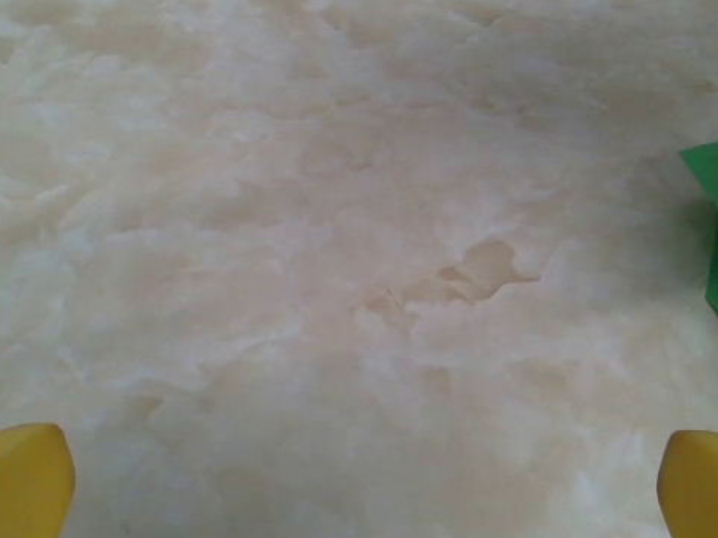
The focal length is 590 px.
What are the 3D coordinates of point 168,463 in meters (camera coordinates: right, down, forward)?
(-0.064, 0.065, 0.201)

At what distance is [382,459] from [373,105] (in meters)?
0.182

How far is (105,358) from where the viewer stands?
0.713ft

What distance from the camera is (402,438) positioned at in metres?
0.216

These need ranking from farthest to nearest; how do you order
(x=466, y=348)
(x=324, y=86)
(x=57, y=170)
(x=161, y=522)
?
(x=324, y=86), (x=57, y=170), (x=466, y=348), (x=161, y=522)

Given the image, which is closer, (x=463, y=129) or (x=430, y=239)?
(x=430, y=239)

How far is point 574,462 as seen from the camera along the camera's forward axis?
21.9cm

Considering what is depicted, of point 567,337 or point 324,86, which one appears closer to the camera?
point 567,337

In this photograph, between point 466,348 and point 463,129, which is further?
point 463,129

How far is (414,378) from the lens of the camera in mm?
229

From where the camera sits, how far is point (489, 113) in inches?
12.49

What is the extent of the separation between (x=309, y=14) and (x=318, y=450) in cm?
25.5

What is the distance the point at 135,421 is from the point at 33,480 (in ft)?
0.411

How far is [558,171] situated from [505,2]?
0.488 feet

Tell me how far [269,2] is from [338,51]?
58 mm

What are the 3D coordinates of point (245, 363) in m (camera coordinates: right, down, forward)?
(-0.043, 0.035, 0.224)

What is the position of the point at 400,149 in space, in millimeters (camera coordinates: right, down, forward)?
(21, -60, 294)

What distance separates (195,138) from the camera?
281 mm

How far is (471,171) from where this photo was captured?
0.292m

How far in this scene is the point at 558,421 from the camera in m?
0.227

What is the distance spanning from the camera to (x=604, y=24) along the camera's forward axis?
0.380 m

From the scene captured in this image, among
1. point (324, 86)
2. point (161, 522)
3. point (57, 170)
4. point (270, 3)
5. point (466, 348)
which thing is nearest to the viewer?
point (161, 522)

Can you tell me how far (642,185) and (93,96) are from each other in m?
0.282
